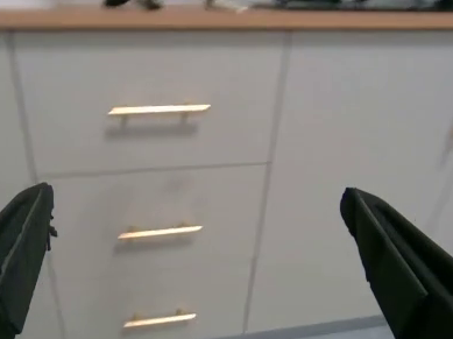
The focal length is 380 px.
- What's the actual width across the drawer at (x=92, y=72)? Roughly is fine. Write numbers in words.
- Twenty-one centimetres.
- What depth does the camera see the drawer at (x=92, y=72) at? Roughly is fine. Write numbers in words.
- Fifty-seven centimetres.
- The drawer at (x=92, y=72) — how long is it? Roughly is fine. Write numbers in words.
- Forty centimetres.
